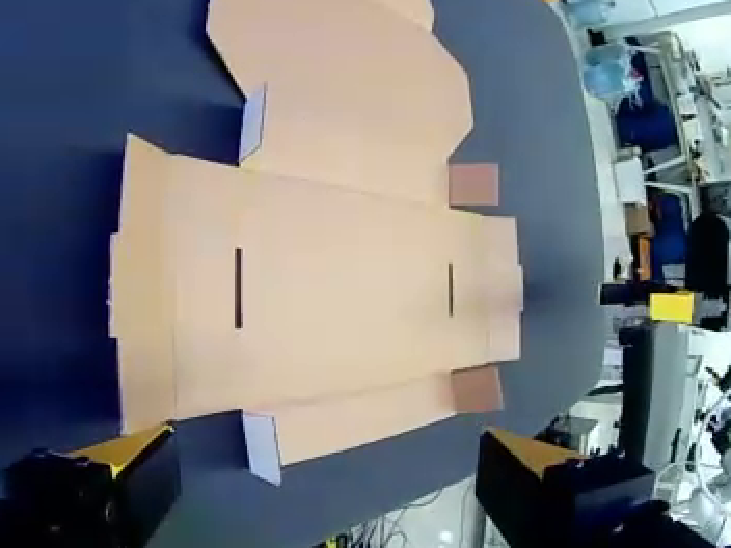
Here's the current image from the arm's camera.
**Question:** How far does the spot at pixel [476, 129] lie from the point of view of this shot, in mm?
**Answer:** 411 mm

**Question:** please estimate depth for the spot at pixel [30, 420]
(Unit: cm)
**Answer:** 15.3 cm

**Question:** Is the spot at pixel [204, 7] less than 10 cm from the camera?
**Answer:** nope

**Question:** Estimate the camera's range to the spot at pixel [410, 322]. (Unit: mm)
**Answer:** 326 mm

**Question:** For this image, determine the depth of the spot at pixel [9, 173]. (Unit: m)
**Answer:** 0.152 m

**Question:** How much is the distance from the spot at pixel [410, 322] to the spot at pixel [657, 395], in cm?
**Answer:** 127.5 cm

